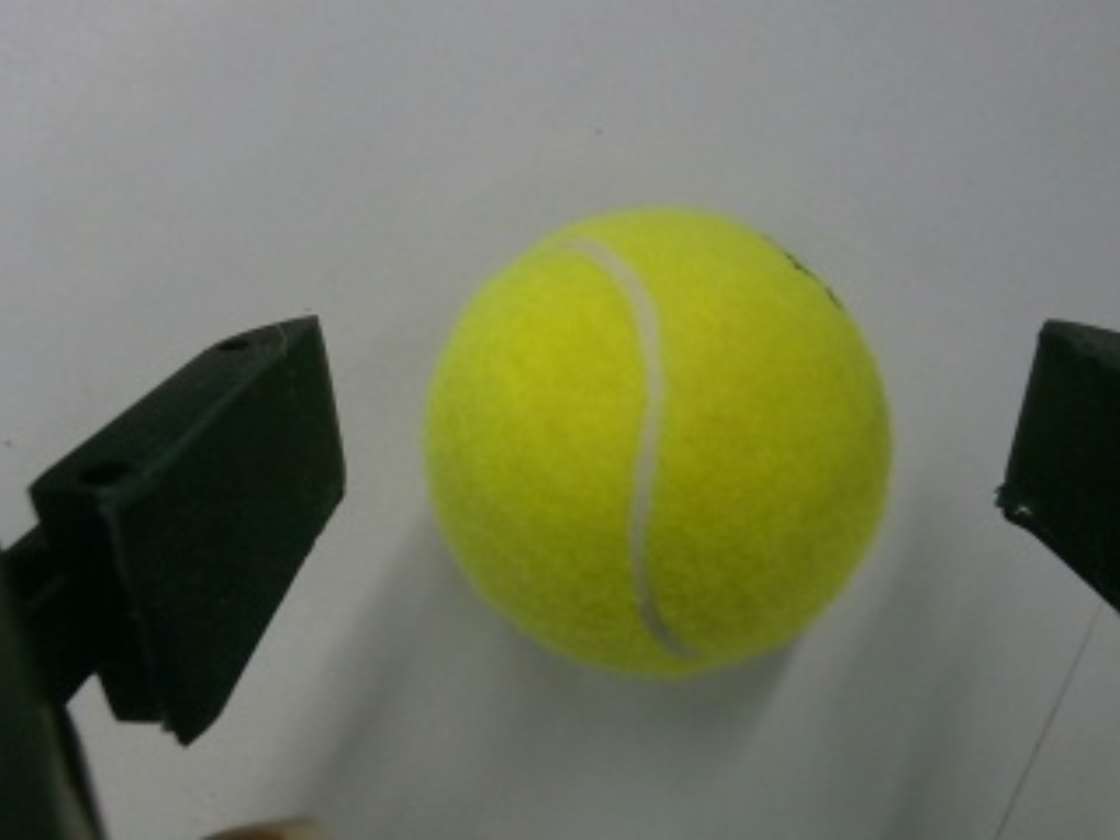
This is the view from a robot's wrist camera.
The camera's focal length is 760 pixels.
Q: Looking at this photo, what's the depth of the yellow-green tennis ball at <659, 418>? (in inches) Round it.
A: 3 in
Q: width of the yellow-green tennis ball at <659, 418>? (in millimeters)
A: 57 mm
